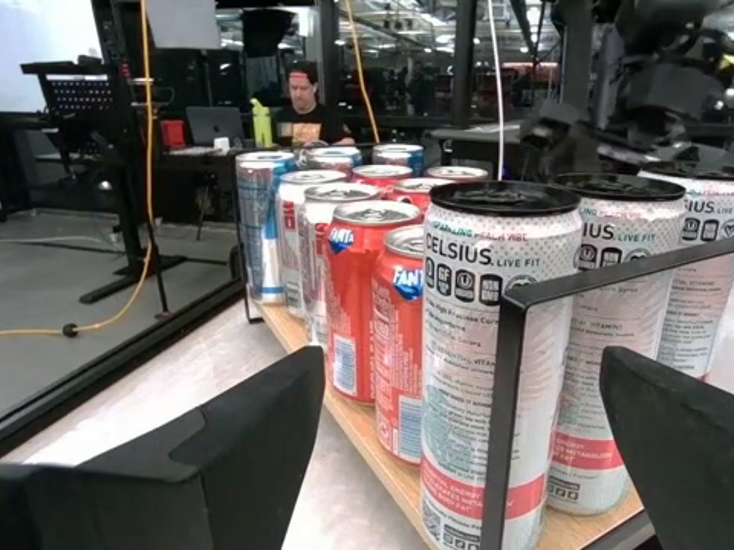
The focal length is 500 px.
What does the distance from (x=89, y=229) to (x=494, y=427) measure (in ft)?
13.129

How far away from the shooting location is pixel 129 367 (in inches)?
17.85

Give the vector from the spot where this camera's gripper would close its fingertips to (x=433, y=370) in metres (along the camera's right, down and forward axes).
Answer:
(0.005, 0.017, 0.081)

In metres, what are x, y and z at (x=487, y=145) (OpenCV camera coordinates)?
(0.260, -0.279, 1.050)

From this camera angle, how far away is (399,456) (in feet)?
0.866

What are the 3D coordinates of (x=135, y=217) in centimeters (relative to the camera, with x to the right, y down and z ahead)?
(-112.0, -27.9, 252.4)

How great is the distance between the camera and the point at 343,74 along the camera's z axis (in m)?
3.316

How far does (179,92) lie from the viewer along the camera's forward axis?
9.285ft

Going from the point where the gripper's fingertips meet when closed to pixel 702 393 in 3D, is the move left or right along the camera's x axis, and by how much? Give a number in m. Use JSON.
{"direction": "right", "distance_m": 0.033}

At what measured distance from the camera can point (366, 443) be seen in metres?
0.287

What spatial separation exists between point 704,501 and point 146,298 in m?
2.881

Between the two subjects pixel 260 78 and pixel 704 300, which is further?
pixel 260 78

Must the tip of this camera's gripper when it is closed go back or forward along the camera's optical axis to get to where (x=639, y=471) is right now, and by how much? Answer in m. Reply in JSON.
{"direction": "back", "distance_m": 0.023}

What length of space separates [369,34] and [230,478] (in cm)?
370.6

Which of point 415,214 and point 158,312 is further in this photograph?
point 158,312

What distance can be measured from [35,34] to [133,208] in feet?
5.012

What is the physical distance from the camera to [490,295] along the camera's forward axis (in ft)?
0.523

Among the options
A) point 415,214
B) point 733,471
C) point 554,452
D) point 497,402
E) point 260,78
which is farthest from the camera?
point 260,78

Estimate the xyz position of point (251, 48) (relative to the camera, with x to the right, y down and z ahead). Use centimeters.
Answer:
(-75.1, -149.7, 334.9)

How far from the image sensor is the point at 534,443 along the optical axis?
0.594 ft

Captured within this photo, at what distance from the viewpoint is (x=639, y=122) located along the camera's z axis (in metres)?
0.397

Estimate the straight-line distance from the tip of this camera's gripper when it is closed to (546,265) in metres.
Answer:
0.065

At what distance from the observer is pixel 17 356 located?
2.174 meters

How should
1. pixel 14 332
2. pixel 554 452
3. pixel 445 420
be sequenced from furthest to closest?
pixel 14 332
pixel 554 452
pixel 445 420

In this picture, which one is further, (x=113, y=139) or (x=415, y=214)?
(x=113, y=139)

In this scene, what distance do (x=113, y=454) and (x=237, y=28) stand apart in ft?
12.233

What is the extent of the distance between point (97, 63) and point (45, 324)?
1.223 metres
